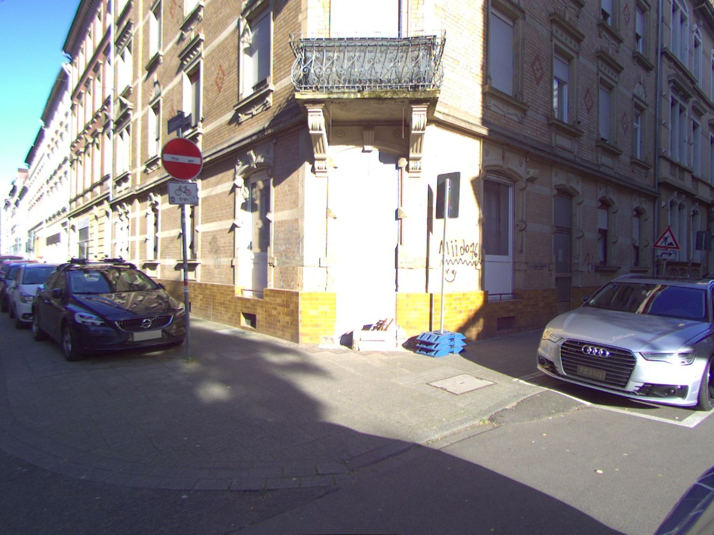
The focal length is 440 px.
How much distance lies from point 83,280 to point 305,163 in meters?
4.73

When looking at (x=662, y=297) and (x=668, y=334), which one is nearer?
(x=668, y=334)

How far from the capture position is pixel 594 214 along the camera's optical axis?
12.3 meters

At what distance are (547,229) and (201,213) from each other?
349 inches

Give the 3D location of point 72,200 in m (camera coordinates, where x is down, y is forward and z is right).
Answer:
(-4.15, 28.44, -18.45)

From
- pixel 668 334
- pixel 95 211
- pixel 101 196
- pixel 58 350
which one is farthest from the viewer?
pixel 95 211

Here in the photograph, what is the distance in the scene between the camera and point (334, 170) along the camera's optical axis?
8.01 meters

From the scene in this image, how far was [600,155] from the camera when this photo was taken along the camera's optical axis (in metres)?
12.6

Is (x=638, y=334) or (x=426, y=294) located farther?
(x=426, y=294)

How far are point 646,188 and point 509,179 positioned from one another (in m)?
7.96

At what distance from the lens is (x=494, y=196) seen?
1022 cm

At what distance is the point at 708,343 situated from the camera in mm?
4948

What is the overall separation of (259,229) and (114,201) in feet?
39.2

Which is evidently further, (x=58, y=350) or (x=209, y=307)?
(x=209, y=307)

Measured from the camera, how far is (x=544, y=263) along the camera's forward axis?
10589 millimetres

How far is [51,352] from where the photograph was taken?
7.38 metres

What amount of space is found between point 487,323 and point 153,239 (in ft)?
40.3

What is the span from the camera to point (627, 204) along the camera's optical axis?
1396 cm

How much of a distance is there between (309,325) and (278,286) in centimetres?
124

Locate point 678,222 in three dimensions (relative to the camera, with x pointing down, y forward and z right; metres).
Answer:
(-1.68, 17.32, 12.46)

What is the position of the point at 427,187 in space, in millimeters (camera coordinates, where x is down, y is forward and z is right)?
(-1373, 7927, 1253)

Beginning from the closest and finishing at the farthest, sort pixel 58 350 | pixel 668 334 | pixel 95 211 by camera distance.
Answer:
pixel 668 334 → pixel 58 350 → pixel 95 211

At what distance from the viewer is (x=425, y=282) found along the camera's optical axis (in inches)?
313
